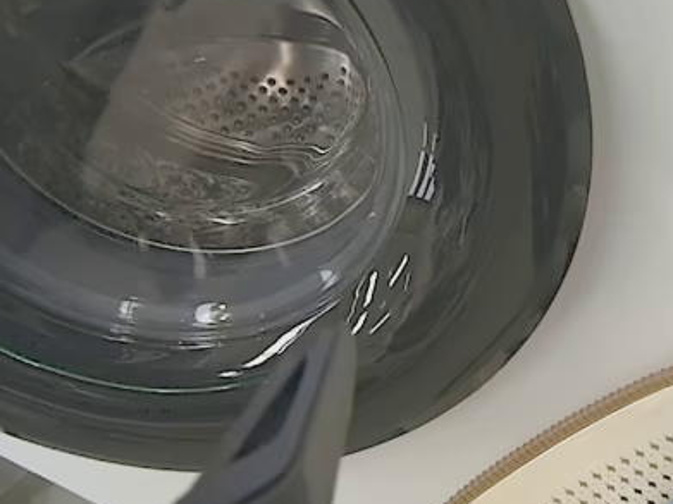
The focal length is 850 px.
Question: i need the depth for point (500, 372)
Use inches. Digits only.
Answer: 21.4

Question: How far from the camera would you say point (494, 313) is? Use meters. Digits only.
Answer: 0.464

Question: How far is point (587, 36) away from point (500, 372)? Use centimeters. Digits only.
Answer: 23.4

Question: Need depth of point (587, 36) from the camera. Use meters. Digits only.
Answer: 0.397

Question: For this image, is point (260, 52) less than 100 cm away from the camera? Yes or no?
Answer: Yes.

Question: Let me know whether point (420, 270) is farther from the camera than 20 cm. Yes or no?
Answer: Yes.

